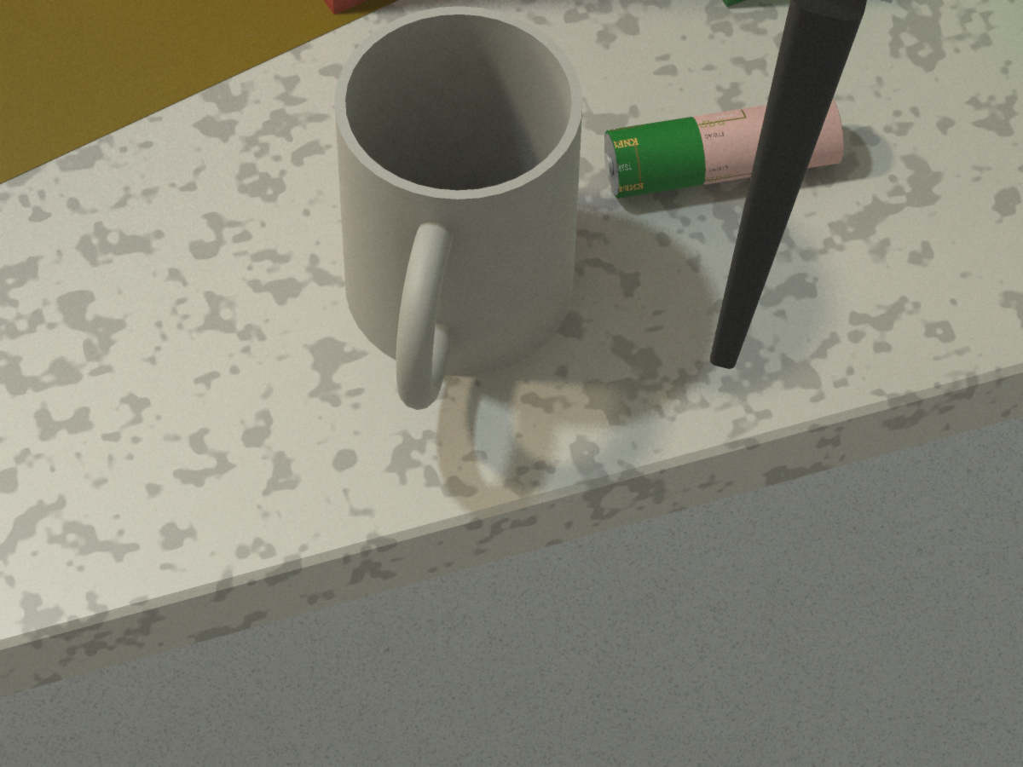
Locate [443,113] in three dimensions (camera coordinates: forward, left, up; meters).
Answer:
(0.862, 0.020, 0.079)

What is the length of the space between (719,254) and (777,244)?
0.28 m

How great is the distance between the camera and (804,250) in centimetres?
88.7

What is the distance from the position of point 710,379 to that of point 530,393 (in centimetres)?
5.3

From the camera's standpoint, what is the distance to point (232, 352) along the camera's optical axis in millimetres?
864

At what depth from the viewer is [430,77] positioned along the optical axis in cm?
84.7

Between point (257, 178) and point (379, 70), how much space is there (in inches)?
3.29

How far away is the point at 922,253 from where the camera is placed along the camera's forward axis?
88.7 centimetres

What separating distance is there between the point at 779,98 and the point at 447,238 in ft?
0.80

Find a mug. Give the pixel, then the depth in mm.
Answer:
[458,245], 807 mm

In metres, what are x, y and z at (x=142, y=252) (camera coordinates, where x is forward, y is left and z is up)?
(0.884, 0.111, 0.039)

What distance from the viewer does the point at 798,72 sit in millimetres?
558

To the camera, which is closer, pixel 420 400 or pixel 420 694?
pixel 420 400

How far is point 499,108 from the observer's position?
85.7 centimetres

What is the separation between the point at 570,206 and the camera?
2.716 ft

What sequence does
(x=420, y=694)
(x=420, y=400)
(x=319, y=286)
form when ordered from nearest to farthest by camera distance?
(x=420, y=400) → (x=319, y=286) → (x=420, y=694)

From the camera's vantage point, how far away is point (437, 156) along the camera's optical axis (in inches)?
34.57

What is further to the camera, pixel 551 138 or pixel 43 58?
pixel 43 58
